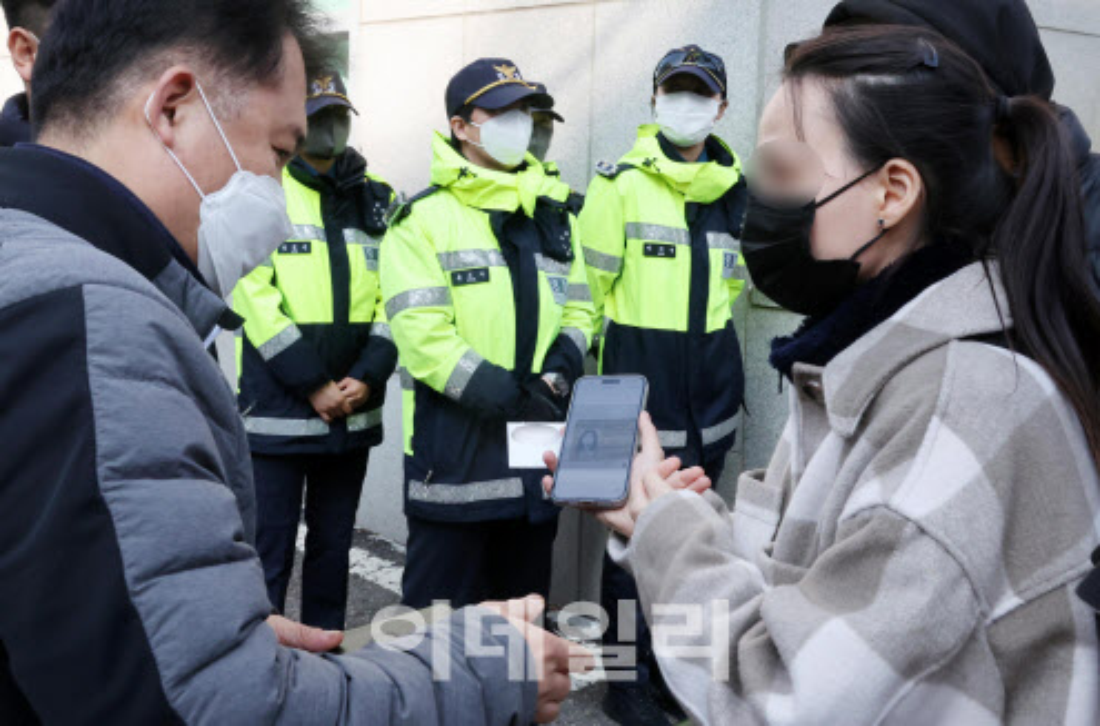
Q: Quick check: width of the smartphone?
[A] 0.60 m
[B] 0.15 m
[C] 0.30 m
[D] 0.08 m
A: [D] 0.08 m
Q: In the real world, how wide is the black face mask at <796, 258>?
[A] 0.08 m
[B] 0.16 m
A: [B] 0.16 m
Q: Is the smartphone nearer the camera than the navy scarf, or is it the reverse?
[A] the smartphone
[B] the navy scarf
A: [B] the navy scarf
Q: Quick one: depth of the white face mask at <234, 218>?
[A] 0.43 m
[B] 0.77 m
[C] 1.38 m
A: [C] 1.38 m
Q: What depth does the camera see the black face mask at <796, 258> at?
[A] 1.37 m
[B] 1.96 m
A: [A] 1.37 m
